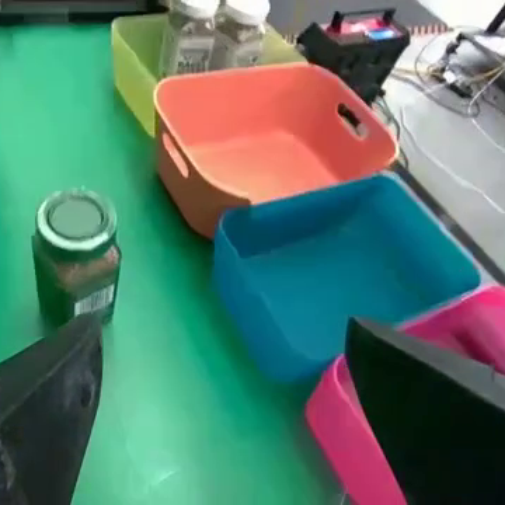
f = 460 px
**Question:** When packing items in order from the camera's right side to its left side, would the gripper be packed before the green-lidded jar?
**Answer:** yes

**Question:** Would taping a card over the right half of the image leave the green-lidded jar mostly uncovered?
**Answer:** yes

